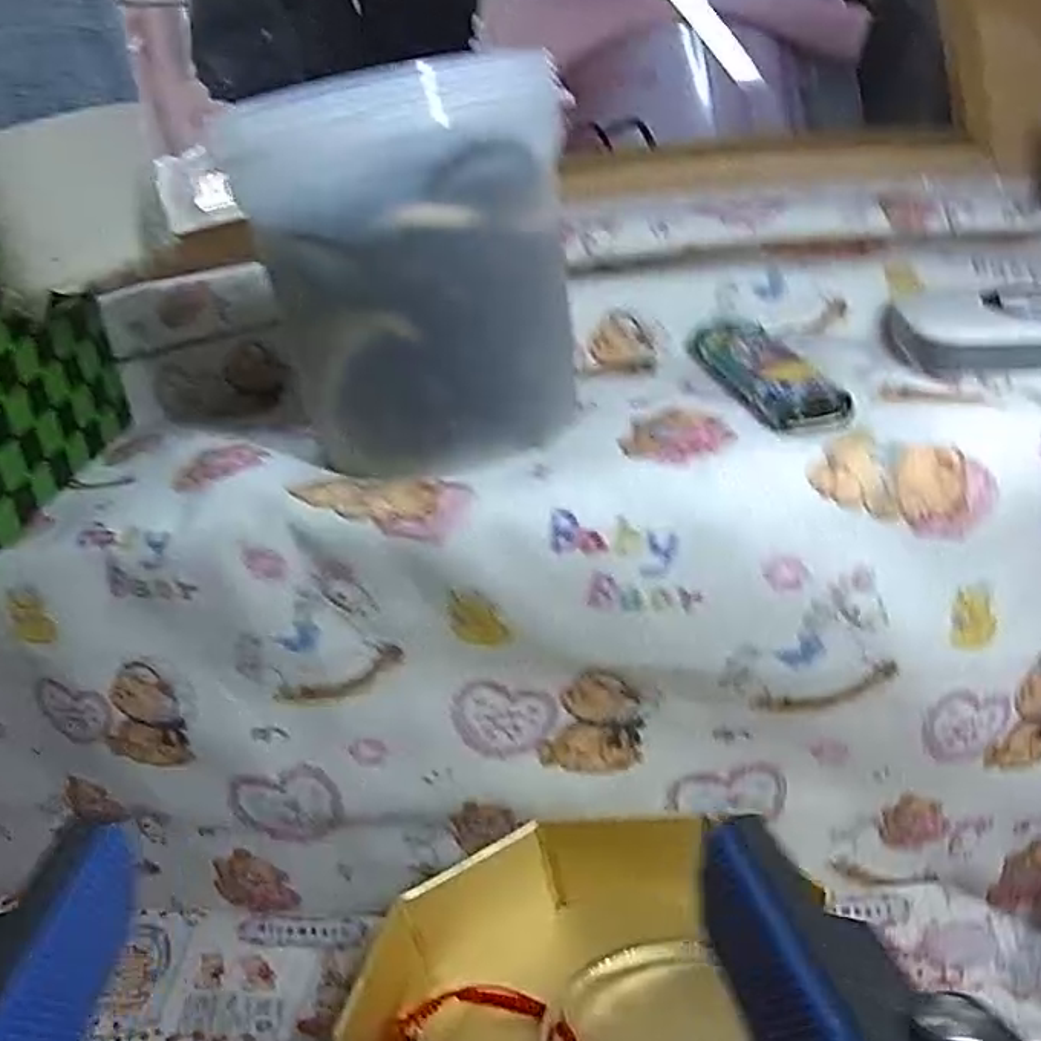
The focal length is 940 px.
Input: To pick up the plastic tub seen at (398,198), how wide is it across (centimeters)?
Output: 7.5
